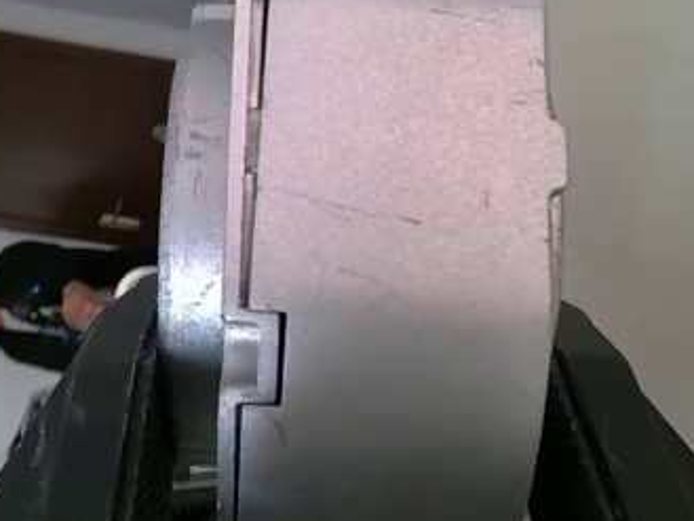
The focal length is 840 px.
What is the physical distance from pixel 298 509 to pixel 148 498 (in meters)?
0.013

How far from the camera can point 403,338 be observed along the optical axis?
0.071m

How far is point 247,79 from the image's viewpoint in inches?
2.82

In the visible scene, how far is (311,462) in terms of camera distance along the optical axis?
73mm

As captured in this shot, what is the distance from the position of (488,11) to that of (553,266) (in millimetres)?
24

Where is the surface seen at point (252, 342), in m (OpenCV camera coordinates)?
(-0.008, 0.007, 0.071)

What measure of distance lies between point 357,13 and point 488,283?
26mm

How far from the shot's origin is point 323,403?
0.236ft

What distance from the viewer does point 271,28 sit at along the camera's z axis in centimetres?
7.3

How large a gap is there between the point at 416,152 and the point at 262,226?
14mm

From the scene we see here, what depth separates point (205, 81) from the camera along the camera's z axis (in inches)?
3.27

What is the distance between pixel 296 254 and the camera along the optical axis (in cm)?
7.0

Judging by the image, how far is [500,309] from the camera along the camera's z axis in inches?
2.80

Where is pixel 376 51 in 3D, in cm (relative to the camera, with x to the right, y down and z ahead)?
(0.3, -1.8, 7.3)

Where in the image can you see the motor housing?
(389, 243)
